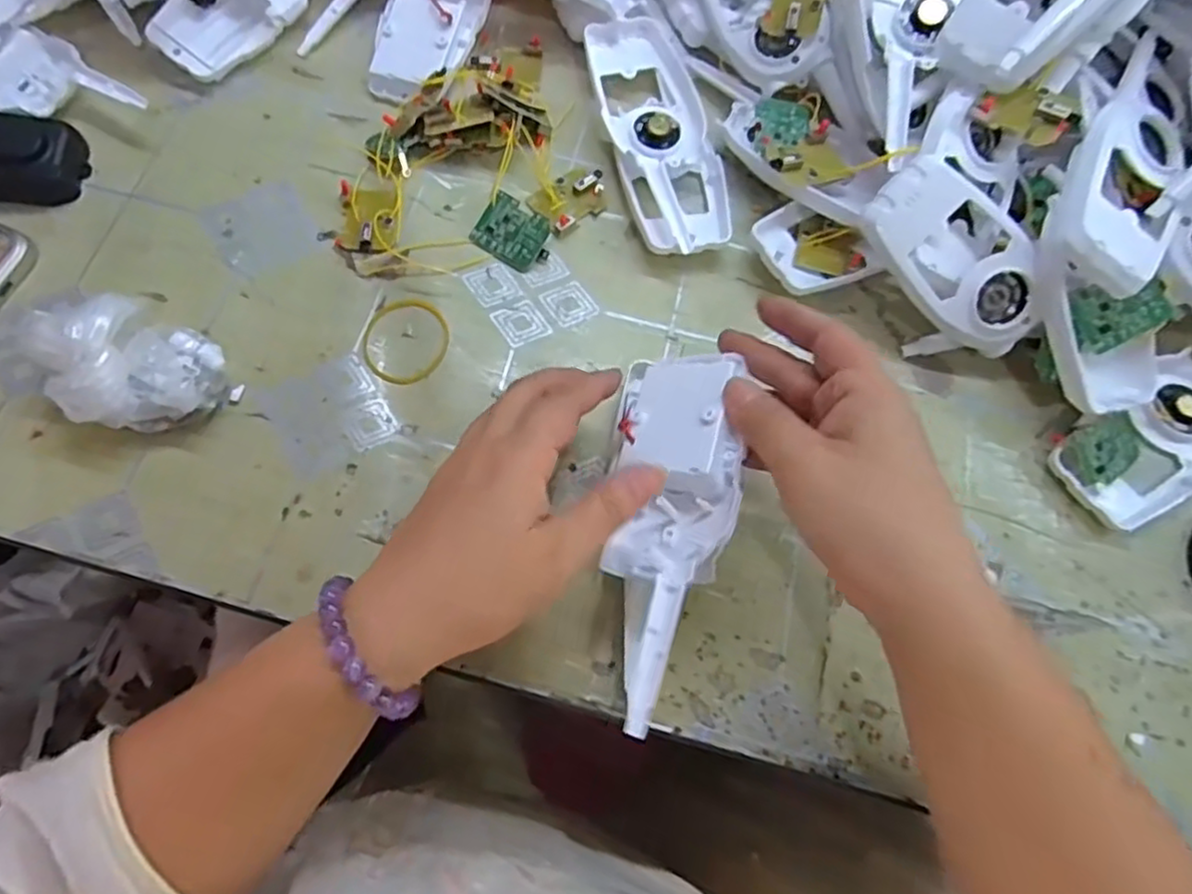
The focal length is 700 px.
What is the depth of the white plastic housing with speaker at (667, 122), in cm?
42.7
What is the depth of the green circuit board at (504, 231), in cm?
40.9
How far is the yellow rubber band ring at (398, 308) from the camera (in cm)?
38.4
